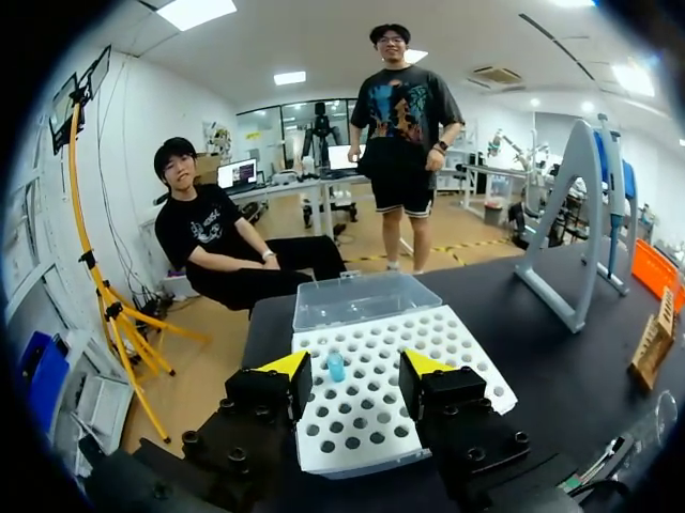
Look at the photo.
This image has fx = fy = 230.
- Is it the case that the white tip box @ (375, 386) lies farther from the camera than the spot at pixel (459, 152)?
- No.
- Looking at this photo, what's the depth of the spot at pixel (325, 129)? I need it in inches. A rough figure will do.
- About 98 in.
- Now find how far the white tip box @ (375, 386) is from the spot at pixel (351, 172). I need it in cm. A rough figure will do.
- About 169 cm.
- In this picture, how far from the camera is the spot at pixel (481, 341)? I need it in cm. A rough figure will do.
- About 22 cm.
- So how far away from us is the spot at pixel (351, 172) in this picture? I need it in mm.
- About 1616 mm.
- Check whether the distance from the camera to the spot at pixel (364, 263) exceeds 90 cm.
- Yes.
